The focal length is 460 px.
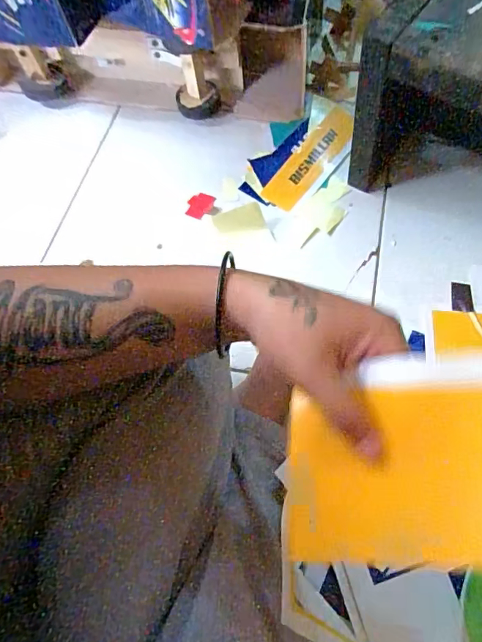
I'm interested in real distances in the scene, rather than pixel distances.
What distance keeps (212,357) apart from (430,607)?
0.987 feet

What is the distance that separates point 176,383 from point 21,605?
18.6 centimetres

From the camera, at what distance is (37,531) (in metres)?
0.38

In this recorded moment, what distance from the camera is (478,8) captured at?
1.492 feet

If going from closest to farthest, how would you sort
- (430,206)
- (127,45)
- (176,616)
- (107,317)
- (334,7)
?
(107,317), (176,616), (430,206), (127,45), (334,7)

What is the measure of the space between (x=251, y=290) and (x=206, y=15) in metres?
0.41

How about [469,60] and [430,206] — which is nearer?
[469,60]

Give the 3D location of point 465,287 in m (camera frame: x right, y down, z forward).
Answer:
(0.280, -0.040, 0.525)

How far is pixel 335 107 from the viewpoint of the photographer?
26.73 inches

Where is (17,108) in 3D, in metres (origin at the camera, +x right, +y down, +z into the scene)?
(-0.303, -0.299, 0.735)

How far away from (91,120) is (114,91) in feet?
0.18

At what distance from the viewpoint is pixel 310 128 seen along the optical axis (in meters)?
0.67

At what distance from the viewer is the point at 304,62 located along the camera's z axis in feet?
2.18

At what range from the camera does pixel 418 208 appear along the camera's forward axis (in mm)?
582

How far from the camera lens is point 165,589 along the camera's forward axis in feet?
1.15

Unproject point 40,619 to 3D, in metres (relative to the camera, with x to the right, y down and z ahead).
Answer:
(-0.136, 0.214, 0.350)

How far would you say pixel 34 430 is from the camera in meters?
0.39

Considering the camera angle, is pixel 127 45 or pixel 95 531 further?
pixel 127 45

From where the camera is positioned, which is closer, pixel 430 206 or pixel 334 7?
pixel 430 206

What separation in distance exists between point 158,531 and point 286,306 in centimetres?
23.7

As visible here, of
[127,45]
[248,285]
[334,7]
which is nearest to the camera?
[248,285]

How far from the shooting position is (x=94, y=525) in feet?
1.25

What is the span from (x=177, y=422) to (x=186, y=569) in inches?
4.43
